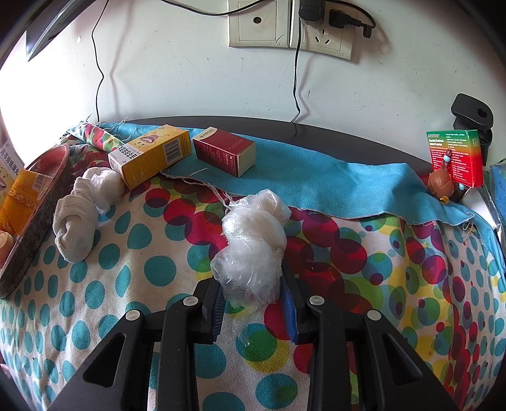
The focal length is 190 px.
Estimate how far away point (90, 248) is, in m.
0.128
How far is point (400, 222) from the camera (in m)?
0.135
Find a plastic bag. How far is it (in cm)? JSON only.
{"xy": [246, 267], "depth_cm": 9.2}
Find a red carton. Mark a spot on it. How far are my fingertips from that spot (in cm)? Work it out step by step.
Where the fingertips would meet: pixel (253, 268), depth ≈ 12.9 cm
Red carton: pixel (229, 151), depth ≈ 17.0 cm
Ahead = object depth − fingertip depth = 17.0 − 12.9 = 4.1 cm
Right of the fingertips ≈ -2.2 cm
Down from the fingertips ≈ -9.4 cm
Total distance = √(ahead² + right² + down²) = √(4.1² + (-2.2)² + (-9.4)²) = 10.5 cm
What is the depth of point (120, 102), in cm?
29.2
